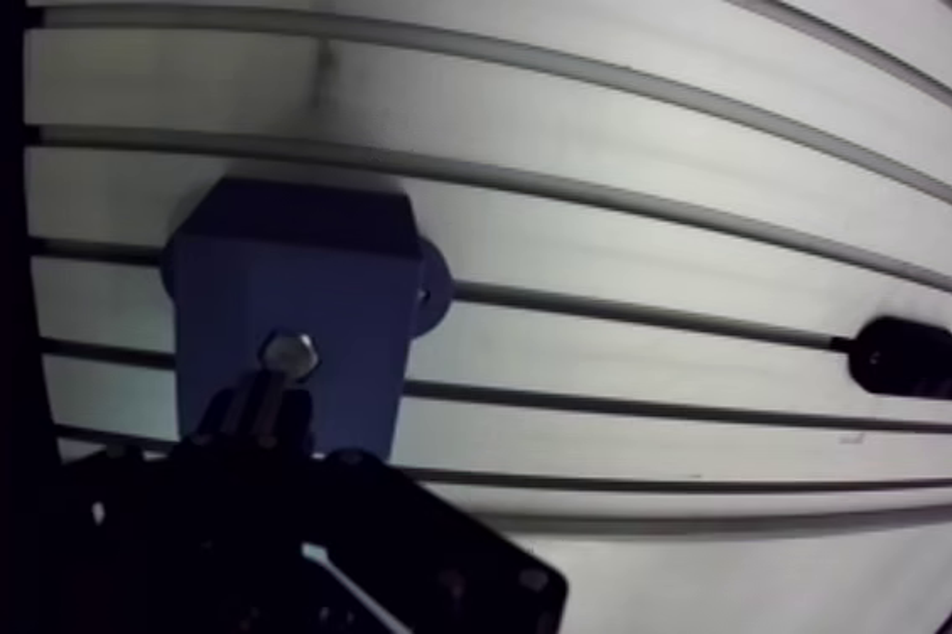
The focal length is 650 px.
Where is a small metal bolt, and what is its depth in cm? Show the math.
Position in the image: (292, 344)
Opposite edges: (265, 342), (316, 364)
Size in the image = √((316 - 265)² + (364 - 342)²) = 56 px
True size ≈ 1.7 cm
Depth = focal length × true size / size in the image = 650 × 1.7 / 56 = 19.7 cm
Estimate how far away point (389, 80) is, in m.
0.229
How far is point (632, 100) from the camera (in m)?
0.233
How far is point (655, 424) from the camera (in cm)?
30.7
